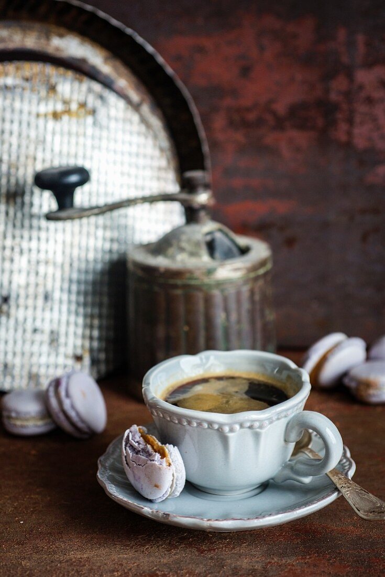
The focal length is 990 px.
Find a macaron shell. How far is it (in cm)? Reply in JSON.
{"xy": [147, 474], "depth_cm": 53.4}
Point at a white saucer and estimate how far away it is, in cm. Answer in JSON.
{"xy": [224, 508], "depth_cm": 54.3}
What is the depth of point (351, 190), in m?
0.821
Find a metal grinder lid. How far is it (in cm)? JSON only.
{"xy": [201, 255], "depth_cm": 72.4}
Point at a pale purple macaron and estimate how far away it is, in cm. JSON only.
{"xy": [76, 404], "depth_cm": 65.8}
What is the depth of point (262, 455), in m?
0.543
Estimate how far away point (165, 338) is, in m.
0.724
